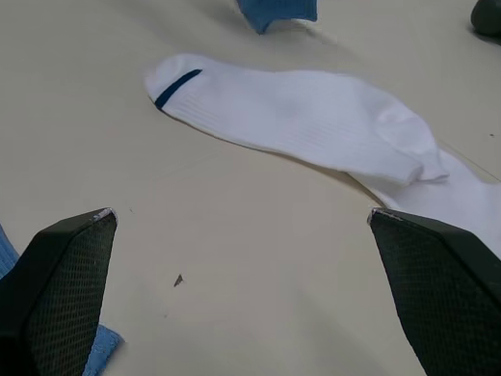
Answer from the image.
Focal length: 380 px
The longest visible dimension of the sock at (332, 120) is 210 mm.
